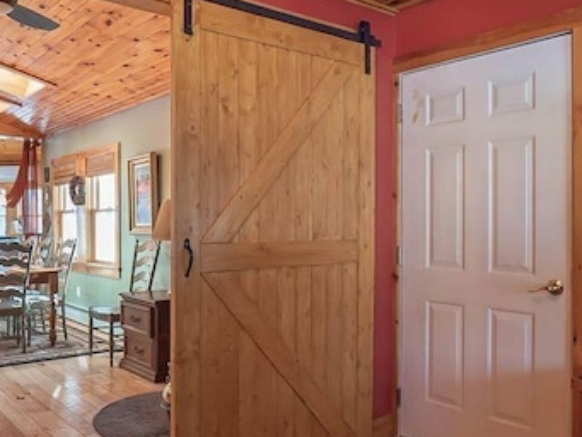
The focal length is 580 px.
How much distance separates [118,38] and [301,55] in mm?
1976

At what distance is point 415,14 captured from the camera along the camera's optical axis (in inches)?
132

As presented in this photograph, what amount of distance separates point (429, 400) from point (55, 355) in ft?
11.4

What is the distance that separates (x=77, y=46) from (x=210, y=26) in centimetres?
247

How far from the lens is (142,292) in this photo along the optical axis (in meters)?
4.78

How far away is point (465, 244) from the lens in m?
3.10

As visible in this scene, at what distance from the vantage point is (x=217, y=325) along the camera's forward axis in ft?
8.40

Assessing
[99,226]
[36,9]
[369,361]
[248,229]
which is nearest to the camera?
[248,229]

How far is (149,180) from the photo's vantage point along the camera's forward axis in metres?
5.67

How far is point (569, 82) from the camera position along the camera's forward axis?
9.00 ft

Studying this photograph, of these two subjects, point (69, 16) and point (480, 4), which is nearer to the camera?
point (480, 4)

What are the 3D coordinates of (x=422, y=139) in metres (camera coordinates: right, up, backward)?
(0.71, 0.43, -3.27)

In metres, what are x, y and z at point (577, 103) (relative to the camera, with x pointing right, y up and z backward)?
(1.25, 0.51, -2.71)

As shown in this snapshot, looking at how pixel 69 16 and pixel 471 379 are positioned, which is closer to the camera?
pixel 471 379

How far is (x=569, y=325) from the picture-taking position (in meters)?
2.75

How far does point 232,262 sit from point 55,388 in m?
2.41

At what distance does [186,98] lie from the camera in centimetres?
246

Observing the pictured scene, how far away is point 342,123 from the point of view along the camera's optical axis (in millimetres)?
3097

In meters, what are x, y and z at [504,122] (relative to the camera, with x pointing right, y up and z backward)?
(1.03, 0.47, -2.95)

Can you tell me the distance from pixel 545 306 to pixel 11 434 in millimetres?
2974

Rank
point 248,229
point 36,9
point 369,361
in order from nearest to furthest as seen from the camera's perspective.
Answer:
point 248,229, point 369,361, point 36,9

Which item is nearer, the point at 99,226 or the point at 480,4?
the point at 480,4

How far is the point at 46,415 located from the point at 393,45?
3117 mm
